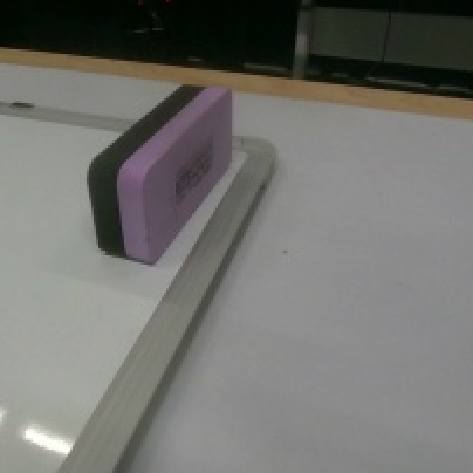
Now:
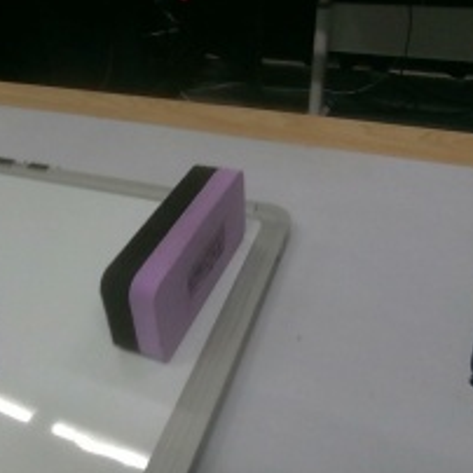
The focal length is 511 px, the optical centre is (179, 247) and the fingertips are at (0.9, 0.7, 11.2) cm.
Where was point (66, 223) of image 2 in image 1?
[49, 151]
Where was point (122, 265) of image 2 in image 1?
[111, 155]
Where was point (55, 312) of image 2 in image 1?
[37, 223]
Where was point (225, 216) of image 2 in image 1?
[214, 132]
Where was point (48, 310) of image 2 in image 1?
[30, 221]
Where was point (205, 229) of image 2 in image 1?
[194, 135]
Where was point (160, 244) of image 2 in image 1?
[149, 141]
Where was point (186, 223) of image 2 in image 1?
[175, 126]
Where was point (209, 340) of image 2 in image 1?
[195, 248]
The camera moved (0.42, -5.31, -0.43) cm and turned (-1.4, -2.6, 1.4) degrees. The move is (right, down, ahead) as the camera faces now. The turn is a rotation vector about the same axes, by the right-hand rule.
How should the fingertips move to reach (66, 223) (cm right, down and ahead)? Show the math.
Same point in image 1: (49, 151)
Lens distortion: small
Without the rotation = (49, 151) rotated by (1.4, 2.6, -1.4) degrees = (70, 142)
Parallax in y = 142 - 223 = -81 px
Pixels from centre = 142 - 247 = -105 px
Depth = (focal length * move down - pixels from centre * move ahead) / parallax = (511 * (-5.31) - (-105) * (-0.43)) / (-81) = (-2713.41 - 45.15) / (-81) = -2758.56 / (-81) = 34.1 cm
Right of the camera = (x - centre x) * depth / focal length = (66 - 179) * 34.1 / 511 = -7.5 cm
Down from the camera = (y - centre y) * depth / focal length = (223 - 247) * 34.1 / 511 = -1.6 cm
Offset = (right, down, depth) - fingertips = (-7.5, -1.6, 34.1) - (0.9, 0.7, 11.2) = (-8.4, -2.3, 22.9) cm
Would the fingertips close on that exact spot? no
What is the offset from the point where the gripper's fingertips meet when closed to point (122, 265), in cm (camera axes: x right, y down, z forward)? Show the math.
Same point in image 1: (111, 155)
Lens distortion: small
Without the rotation = (111, 155) rotated by (1.4, 2.6, -1.4) degrees = (132, 144)
Parallax in y = 144 - 265 = -121 px
Pixels from centre = 144 - 247 = -103 px
Depth = (focal length * move down - pixels from centre * move ahead) / parallax = (511 * (-5.31) - (-103) * (-0.43)) / (-121) = (-2713.41 - 44.29) / (-121) = -2757.7 / (-121) = 22.8 cm
Right of the camera = (x - centre x) * depth / focal length = (122 - 179) * 22.8 / 511 = -2.5 cm
Down from the camera = (y - centre y) * depth / focal length = (265 - 247) * 22.8 / 511 = 0.8 cm
Offset = (right, down, depth) - fingertips = (-2.5, 0.8, 22.8) - (0.9, 0.7, 11.2) = (-3.4, 0.1, 11.6) cm
Would the fingertips close on that exact spot? no
